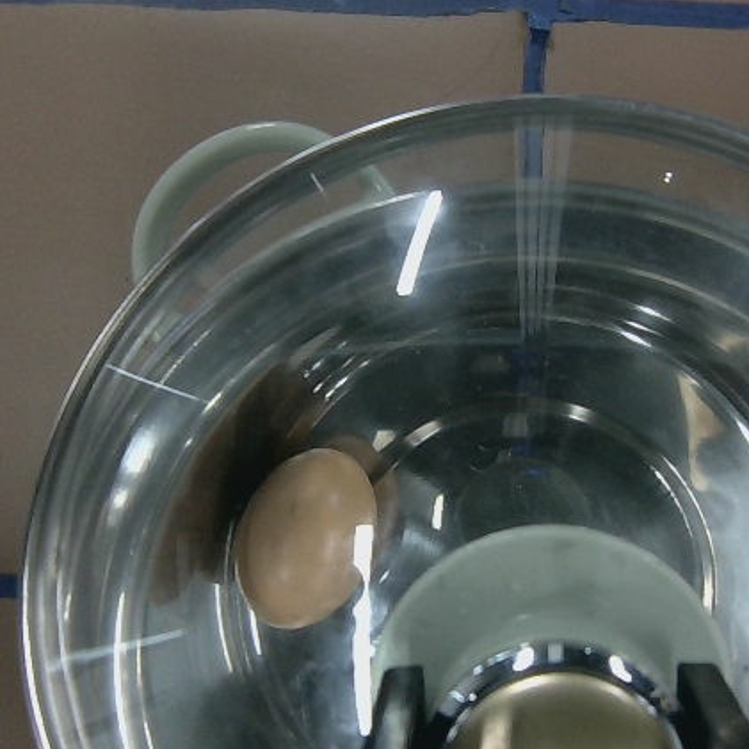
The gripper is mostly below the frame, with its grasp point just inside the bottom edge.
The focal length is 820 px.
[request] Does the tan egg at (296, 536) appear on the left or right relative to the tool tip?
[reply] left
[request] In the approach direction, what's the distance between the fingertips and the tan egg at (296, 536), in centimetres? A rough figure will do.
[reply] 9
